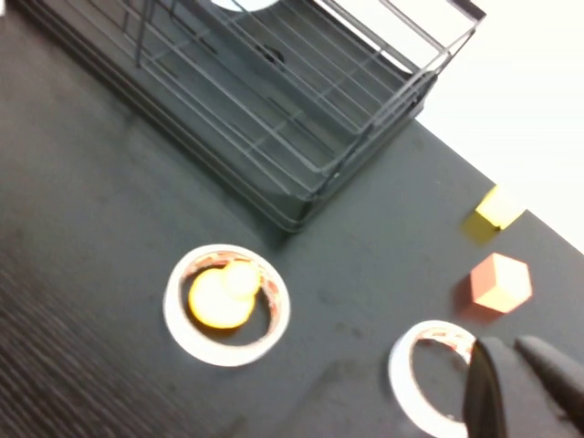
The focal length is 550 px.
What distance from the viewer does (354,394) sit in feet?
1.389

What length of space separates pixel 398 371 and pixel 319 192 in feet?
0.533

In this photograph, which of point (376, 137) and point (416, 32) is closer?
point (376, 137)

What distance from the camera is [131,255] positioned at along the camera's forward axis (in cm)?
41.9

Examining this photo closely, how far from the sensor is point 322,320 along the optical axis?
45.0cm

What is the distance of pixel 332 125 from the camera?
399 mm

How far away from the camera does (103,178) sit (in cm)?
44.8

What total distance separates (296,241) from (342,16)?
1.075 ft

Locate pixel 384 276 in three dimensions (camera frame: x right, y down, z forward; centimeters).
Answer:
(8.5, 4.1, 50.0)

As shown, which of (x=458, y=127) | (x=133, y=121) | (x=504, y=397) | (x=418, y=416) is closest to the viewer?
(x=504, y=397)

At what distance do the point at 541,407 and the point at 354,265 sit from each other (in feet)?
1.333

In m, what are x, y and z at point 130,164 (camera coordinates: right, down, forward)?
(-0.134, -0.055, 0.464)

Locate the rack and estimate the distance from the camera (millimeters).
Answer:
[275, 119], 545 millimeters

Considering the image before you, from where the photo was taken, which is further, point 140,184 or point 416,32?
point 416,32

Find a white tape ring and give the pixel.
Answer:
(429, 376)

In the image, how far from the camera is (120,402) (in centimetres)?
36.0

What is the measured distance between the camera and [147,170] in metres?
0.467

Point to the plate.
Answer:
[245,5]

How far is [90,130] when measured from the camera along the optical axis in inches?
18.42

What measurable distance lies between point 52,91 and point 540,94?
483 millimetres
